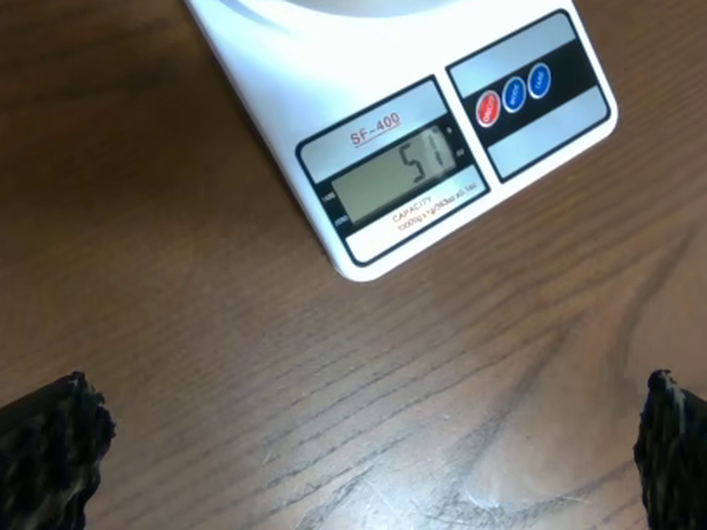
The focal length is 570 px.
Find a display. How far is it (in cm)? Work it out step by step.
Location: (414, 164)
Edge pixels: (343, 203), (448, 144)
Span in the image = √((448 − 343)² + (203 − 144)²) = 120 px
True span ≈ 5.1 cm
Depth = focal length × true span ÷ span in the image = 570 × 5.1 ÷ 120 = 24.2 cm
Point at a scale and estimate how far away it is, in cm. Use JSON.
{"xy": [421, 110], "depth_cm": 23.2}
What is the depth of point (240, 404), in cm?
22.1
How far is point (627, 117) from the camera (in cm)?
28.0
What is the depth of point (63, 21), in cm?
22.1
